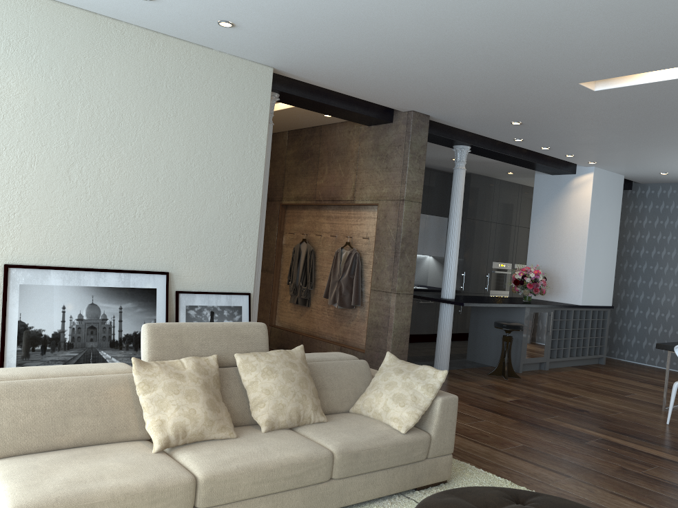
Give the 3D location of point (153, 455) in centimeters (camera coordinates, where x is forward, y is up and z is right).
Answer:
(290, -96, -88)

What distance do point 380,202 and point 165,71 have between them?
2876 millimetres

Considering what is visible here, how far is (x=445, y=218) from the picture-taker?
36.2 feet

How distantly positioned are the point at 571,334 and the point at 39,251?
7359 millimetres

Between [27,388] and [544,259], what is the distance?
817 cm

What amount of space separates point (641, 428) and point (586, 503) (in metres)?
2.42

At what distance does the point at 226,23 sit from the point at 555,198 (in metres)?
6.62

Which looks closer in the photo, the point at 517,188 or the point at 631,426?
the point at 631,426

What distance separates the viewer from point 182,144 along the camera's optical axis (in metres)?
4.93

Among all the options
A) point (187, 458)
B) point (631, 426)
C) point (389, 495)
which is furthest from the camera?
point (631, 426)

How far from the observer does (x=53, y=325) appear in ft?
14.1

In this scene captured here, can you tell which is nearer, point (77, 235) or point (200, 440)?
point (200, 440)

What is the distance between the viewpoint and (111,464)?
2730 mm

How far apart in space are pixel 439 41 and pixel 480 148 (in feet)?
11.8

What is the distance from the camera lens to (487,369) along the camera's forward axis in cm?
823

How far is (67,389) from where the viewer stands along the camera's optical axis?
9.73ft

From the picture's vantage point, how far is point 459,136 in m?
7.50

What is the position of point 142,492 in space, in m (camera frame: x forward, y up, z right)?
(2.58, -1.01, -0.83)

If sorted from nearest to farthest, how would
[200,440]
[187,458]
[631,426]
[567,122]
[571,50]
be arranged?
[187,458] < [200,440] < [571,50] < [631,426] < [567,122]

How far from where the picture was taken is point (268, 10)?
4.10m

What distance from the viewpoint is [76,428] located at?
291 cm

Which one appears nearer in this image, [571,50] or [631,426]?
[571,50]

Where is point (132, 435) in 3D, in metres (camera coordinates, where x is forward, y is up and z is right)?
(3.07, -0.91, -1.04)
